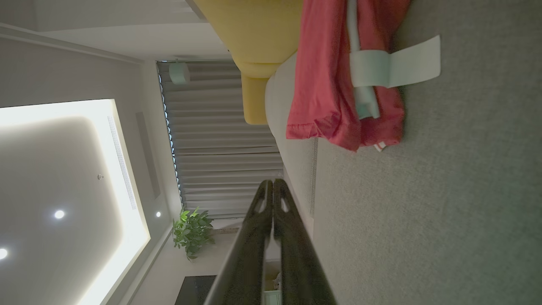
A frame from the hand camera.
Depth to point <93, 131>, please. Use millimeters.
About 2433 mm.
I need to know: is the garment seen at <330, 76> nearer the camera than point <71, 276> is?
Yep.
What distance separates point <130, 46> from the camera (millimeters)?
About 2218 mm.
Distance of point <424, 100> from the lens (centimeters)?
About 13.4 cm.
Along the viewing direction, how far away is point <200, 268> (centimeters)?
About 308.1 cm.
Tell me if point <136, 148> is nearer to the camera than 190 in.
Yep.
